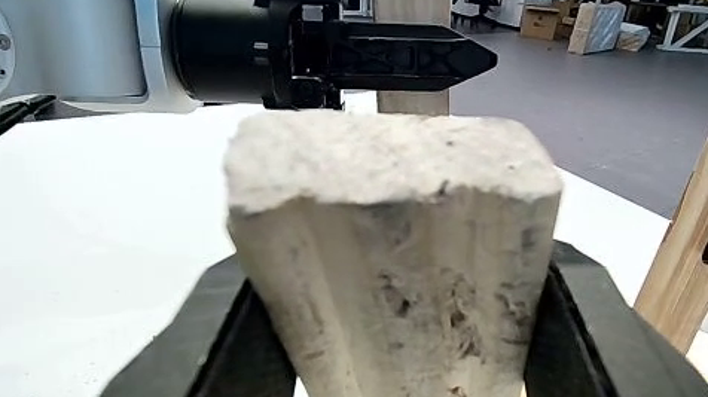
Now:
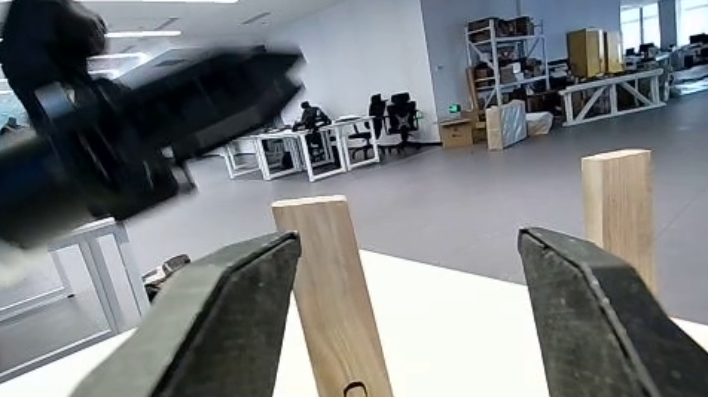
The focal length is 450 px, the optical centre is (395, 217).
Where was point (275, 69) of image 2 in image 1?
moved
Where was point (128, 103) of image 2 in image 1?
moved
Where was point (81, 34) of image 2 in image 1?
moved
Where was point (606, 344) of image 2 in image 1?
on the gripper
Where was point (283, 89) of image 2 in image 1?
moved
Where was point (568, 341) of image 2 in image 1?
on the gripper
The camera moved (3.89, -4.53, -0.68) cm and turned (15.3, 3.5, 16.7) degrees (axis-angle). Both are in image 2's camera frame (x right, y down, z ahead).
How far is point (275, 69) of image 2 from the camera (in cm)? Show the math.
In image 1: it moved, so can't triangulate
Depth by eye ~ 21.4 cm
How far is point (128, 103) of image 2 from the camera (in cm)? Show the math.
In image 1: it moved, so can't triangulate
Depth by eye ~ 20.3 cm
